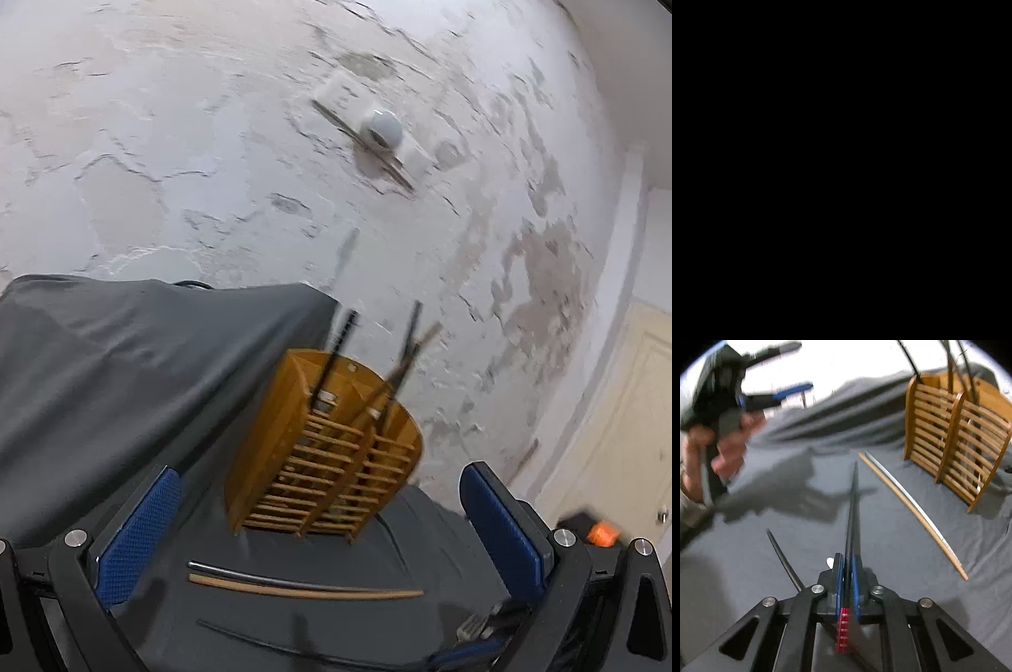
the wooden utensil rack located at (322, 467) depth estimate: 25 centimeters
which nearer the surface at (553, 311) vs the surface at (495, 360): the surface at (495, 360)
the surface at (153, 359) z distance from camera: 20 centimeters
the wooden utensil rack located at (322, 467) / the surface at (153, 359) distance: 16 centimeters
